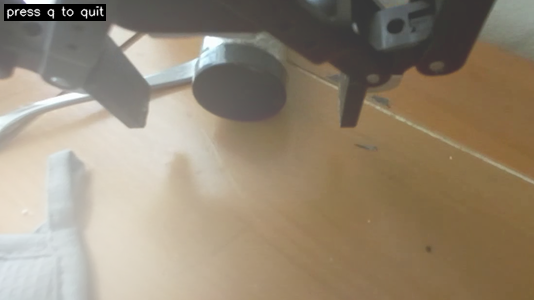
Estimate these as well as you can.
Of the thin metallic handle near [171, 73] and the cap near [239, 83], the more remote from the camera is the thin metallic handle.
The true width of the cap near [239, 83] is 4 centimetres.
